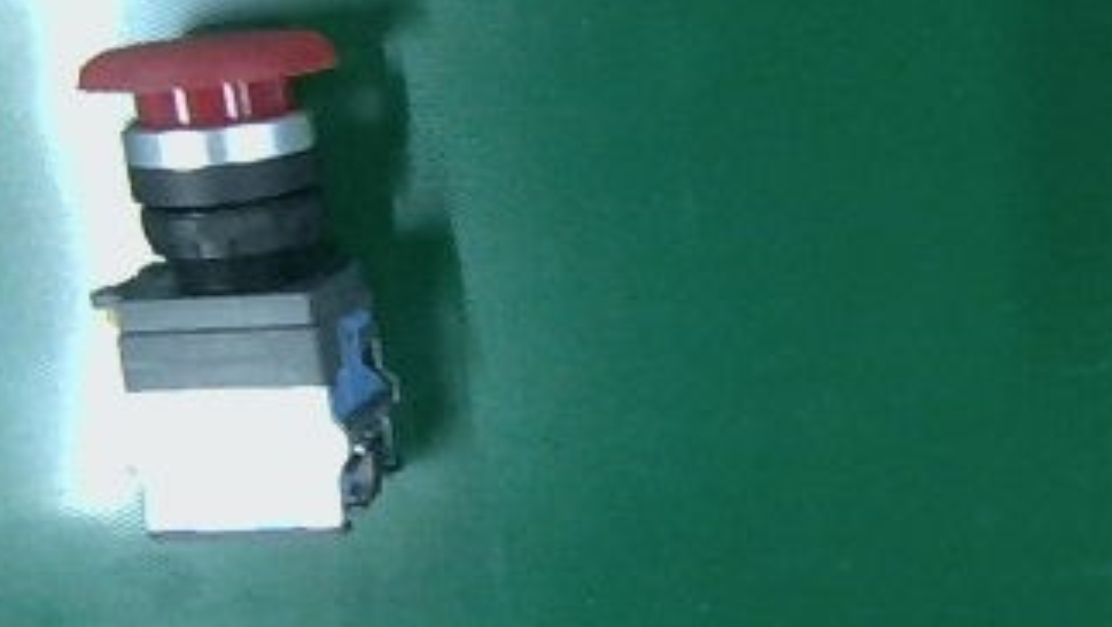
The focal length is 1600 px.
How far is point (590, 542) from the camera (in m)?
0.28
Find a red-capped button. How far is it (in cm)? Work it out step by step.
Pixel: (225, 77)
Edges: (119, 92), (331, 66)
Span in pixels = sqrt((331 - 119)**2 + (92 - 66)**2) = 214 px
Physical span ~ 3.3 cm
Depth = focal length * physical span / span in pixels = 1600 * 3.3 / 214 = 24.7 cm
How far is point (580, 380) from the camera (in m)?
0.27
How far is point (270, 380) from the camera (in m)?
0.25
